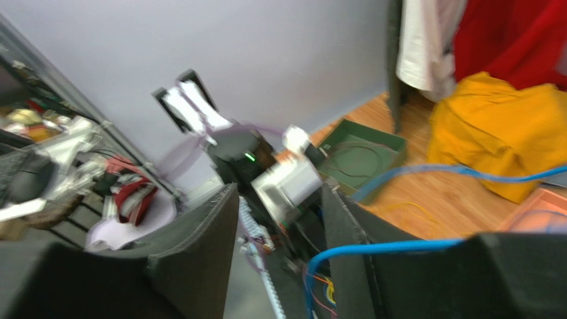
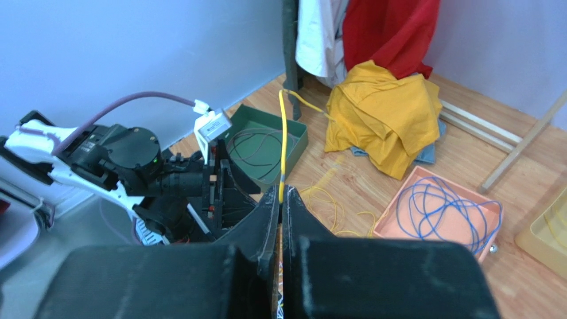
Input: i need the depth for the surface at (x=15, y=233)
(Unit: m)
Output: 0.679
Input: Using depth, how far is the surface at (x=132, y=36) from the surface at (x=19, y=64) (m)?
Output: 0.213
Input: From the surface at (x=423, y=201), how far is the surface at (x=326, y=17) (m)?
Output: 0.417
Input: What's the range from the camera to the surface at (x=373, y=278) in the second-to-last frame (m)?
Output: 0.062
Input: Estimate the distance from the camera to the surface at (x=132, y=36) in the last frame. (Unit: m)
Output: 0.636
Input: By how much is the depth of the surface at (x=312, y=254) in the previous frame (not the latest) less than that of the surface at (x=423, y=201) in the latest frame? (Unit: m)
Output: 0.284
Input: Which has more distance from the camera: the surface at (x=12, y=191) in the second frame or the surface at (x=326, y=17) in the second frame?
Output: surface at (x=12, y=191) in the second frame
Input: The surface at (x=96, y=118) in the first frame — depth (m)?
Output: 0.693
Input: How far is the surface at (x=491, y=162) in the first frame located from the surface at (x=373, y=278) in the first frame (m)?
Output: 0.633
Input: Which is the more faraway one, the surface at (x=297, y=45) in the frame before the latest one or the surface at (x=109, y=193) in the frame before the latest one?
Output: surface at (x=109, y=193) in the frame before the latest one
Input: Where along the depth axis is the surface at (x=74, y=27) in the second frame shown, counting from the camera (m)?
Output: 0.563
